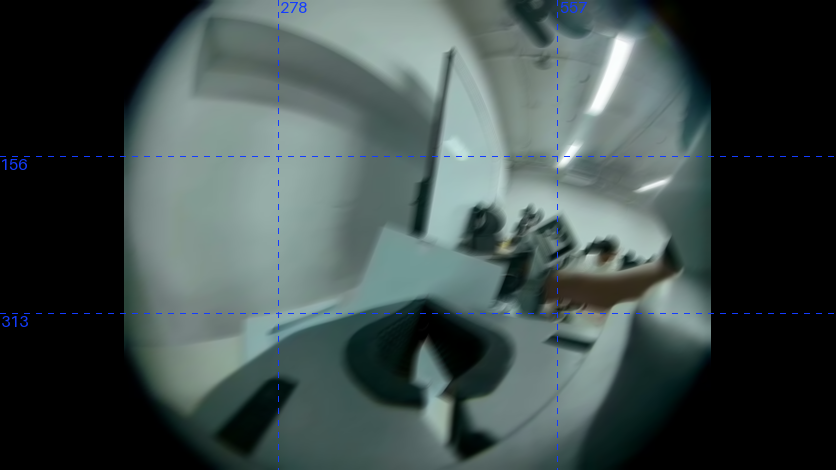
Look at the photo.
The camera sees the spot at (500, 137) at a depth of 2119 millimeters.
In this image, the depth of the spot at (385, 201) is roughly 646 millimeters.
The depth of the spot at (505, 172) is 3225 millimeters.
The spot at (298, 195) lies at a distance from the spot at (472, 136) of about 780 millimeters.
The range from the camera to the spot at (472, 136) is 582 millimeters.
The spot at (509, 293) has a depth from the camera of 206 millimeters.
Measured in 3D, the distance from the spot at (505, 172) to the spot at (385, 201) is 3868 millimeters.
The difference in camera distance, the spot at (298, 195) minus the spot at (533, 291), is 180 millimeters.
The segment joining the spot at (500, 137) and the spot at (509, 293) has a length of 3054 millimeters.
